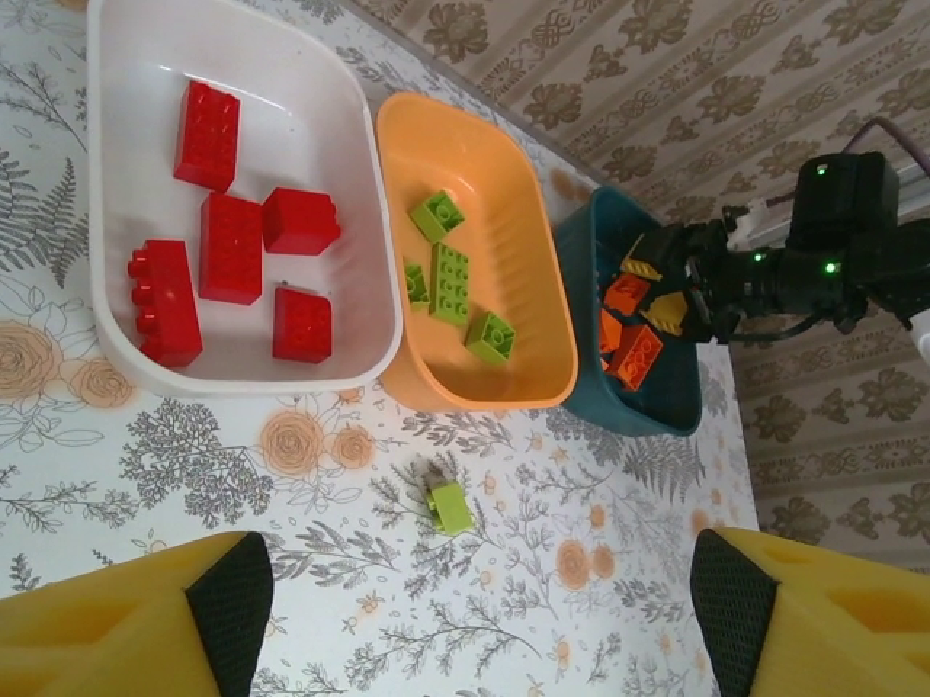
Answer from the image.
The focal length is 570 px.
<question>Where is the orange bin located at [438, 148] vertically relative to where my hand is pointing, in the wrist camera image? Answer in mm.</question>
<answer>Up 15 mm.</answer>
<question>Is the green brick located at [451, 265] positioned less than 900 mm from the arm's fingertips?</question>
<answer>Yes.</answer>
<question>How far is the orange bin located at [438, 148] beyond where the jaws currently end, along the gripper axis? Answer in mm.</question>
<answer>440 mm.</answer>
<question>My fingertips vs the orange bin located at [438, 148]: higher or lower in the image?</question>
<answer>Lower.</answer>
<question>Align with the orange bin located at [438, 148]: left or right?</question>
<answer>Left.</answer>
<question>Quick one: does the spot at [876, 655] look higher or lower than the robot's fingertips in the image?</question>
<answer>Lower.</answer>
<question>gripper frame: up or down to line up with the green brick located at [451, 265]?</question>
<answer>Down.</answer>
